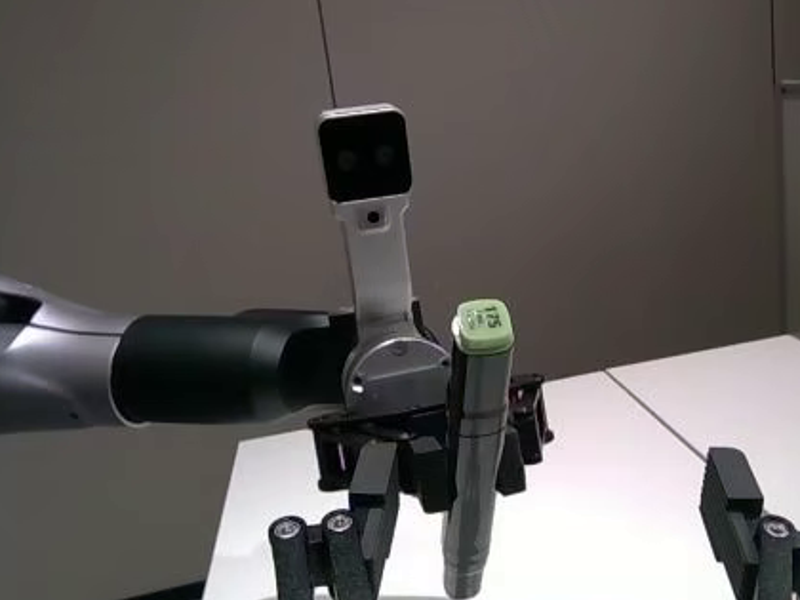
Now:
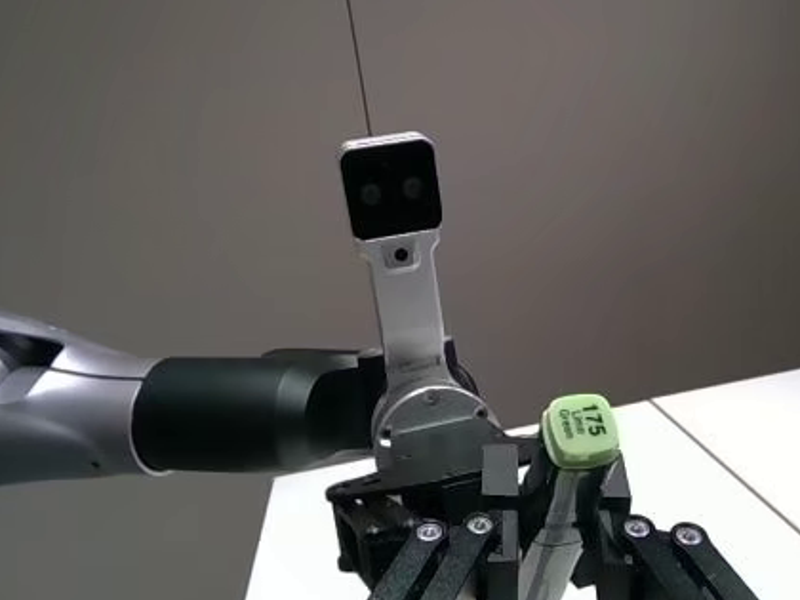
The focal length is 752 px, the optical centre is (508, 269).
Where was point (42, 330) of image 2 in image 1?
[19, 288]
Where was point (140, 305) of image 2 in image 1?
[99, 275]
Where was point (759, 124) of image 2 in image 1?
[717, 109]
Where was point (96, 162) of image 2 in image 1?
[55, 130]
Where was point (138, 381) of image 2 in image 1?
[116, 337]
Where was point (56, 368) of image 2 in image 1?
[34, 324]
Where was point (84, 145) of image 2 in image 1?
[43, 112]
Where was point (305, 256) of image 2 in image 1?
[268, 228]
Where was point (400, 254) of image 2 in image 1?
[373, 216]
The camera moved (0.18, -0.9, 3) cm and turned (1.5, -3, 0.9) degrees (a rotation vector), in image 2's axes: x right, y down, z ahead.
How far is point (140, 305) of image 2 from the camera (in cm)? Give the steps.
In image 1: (99, 275)
Lens distortion: small
Without the rotation = (99, 275) rotated by (-1.5, 3, -0.9) degrees = (149, 300)
Shift in x = 149 − 140 = 9 px, too small to triangulate
Depth ≈ 153.7 cm
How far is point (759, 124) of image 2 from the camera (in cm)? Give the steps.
In image 1: (717, 109)
Lens distortion: small
Without the rotation = (717, 109) rotated by (-1.5, 3, -0.9) degrees = (756, 123)
Shift in x = 756 − 759 = -3 px, too small to triangulate
Depth ≈ 173.8 cm
